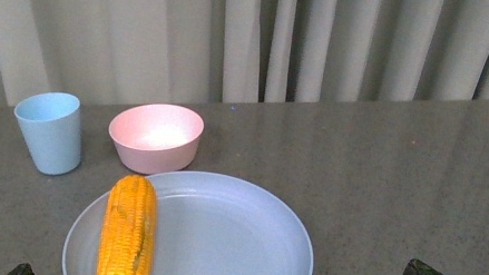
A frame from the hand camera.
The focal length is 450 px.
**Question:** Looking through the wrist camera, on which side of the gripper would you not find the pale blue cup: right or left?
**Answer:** Right.

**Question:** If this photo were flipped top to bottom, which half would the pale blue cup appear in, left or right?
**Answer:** Left.

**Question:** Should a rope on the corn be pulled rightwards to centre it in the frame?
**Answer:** Yes.

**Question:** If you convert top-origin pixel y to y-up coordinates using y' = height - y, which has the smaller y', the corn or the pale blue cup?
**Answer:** The corn.

